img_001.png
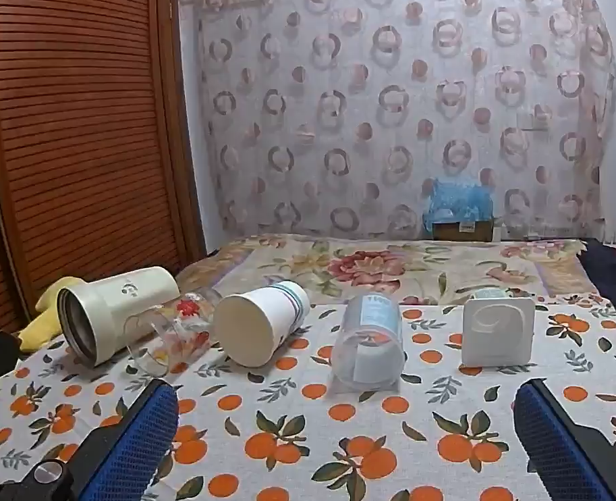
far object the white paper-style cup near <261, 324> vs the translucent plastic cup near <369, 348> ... white paper-style cup
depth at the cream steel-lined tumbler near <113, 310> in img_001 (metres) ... 0.400
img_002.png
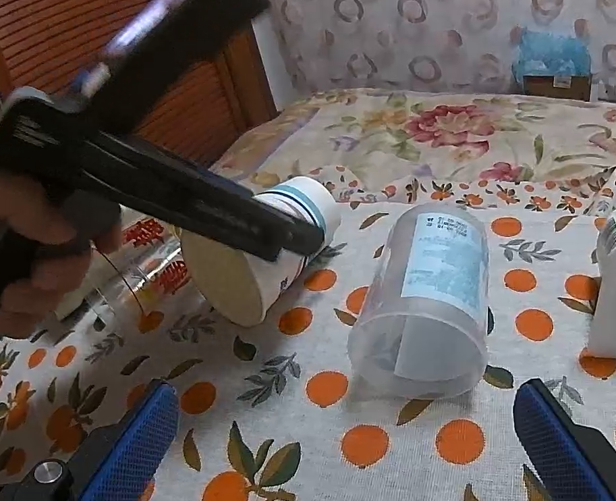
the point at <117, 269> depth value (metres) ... 0.249
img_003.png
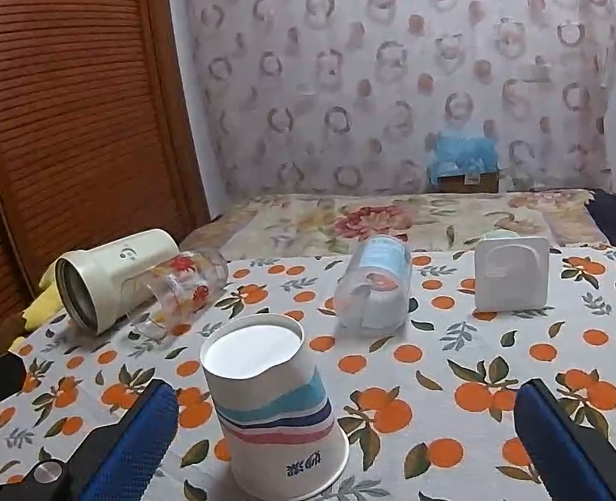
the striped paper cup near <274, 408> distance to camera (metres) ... 0.181
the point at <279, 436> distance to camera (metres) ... 0.185
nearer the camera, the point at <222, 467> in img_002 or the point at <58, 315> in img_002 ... point at <222, 467> in img_002
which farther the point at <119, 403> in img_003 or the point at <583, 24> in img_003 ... point at <583, 24> in img_003
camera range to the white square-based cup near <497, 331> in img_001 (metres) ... 0.322
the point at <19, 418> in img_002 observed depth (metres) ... 0.233
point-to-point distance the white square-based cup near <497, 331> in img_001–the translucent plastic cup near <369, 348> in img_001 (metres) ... 0.113
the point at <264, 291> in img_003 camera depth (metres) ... 0.433
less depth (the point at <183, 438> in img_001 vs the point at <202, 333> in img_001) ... point at <183, 438> in img_001
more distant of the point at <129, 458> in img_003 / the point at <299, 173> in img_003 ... point at <299, 173> in img_003
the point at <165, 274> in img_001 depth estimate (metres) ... 0.484
